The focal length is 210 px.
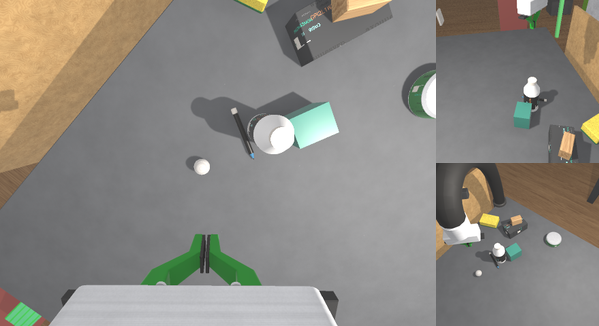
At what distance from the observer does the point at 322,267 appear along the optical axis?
1.578ft

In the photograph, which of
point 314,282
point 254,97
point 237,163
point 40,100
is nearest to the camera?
point 254,97

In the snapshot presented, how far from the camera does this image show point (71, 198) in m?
0.454

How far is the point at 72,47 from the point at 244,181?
0.563 meters

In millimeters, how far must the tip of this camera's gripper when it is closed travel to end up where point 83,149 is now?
390

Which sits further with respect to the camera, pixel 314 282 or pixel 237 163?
pixel 314 282

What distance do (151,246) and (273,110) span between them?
1.300ft

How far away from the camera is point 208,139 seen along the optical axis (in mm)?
416

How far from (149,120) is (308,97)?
30.6 centimetres

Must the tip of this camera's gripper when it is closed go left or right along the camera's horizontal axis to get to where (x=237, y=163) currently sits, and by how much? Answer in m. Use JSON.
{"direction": "right", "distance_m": 0.048}

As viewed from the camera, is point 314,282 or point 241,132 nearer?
point 241,132

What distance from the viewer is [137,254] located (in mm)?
484

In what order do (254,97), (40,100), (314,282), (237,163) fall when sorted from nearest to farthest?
1. (254,97)
2. (237,163)
3. (314,282)
4. (40,100)

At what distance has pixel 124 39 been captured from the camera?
0.689m

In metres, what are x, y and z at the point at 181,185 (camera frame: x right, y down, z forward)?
(-0.076, 0.048, 0.441)

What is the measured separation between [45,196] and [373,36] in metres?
0.709

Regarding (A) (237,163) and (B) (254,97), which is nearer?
(B) (254,97)

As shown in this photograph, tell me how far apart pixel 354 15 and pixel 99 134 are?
1.549 feet

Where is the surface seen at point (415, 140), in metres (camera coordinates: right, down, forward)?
(0.382, -0.043, 0.407)

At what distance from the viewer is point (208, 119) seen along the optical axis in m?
0.406

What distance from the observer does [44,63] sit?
518mm

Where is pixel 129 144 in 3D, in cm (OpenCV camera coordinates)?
(-17.7, -3.8, 42.2)

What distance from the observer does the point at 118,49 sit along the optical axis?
70.3 centimetres

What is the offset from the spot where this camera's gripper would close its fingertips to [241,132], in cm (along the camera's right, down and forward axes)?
(5.3, -11.6, 24.8)

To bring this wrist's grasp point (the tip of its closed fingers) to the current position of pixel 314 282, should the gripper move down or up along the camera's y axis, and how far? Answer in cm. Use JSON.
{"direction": "down", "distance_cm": 22.3}

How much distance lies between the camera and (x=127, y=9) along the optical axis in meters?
0.594

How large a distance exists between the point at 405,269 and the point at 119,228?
653mm
